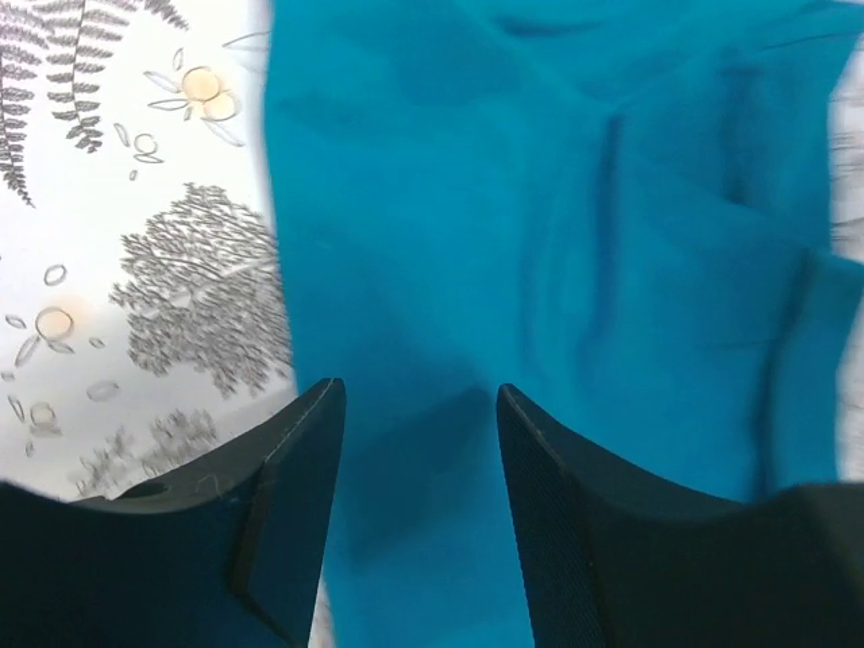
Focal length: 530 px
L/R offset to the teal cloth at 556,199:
Right: 5 cm
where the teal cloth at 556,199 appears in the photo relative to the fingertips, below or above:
Above
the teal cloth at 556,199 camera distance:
18 cm
